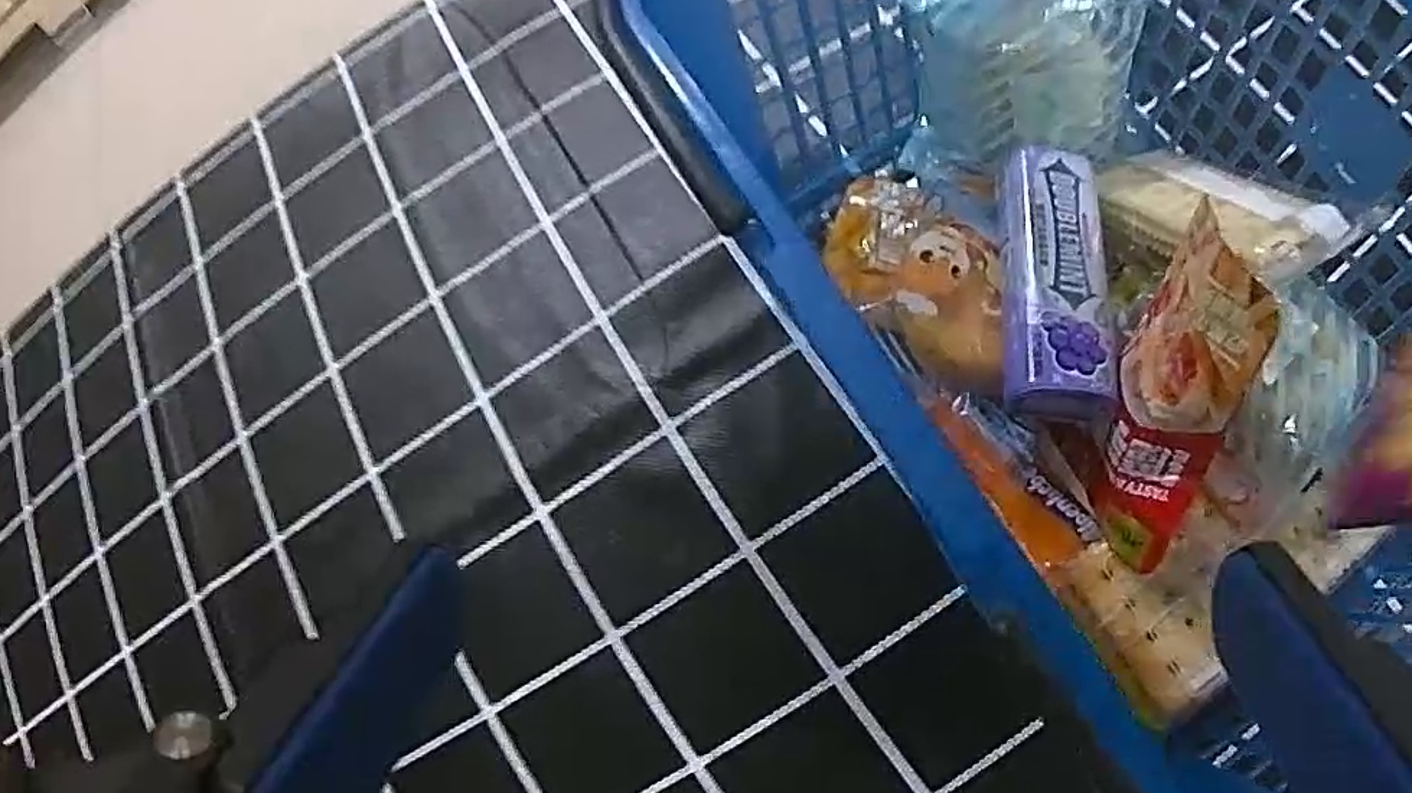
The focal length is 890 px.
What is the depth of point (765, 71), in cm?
25.2
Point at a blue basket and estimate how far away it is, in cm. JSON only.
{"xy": [1311, 56], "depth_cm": 22.8}
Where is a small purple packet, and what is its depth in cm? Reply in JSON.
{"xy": [1055, 258], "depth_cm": 23.3}
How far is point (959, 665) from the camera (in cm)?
23.9
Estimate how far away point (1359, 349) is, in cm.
22.2
